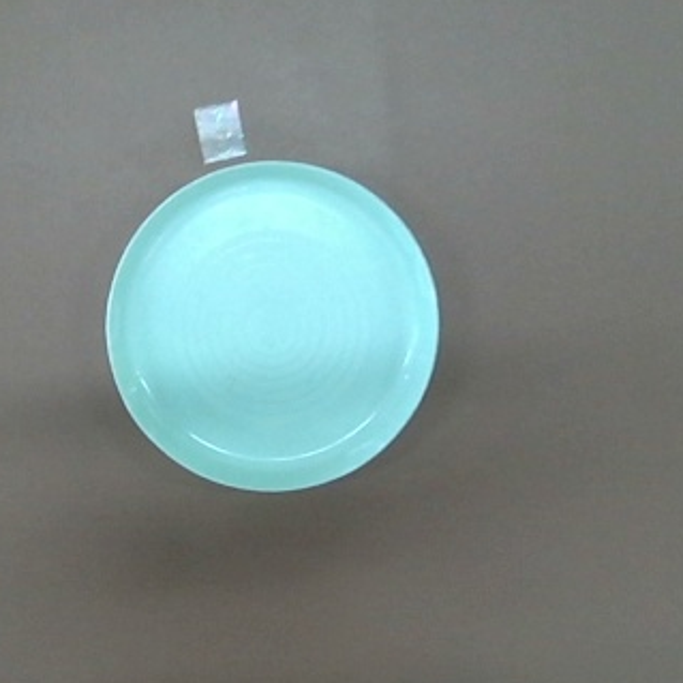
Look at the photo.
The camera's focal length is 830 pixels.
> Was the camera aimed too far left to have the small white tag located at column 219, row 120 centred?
no
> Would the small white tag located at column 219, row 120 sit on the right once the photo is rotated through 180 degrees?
yes
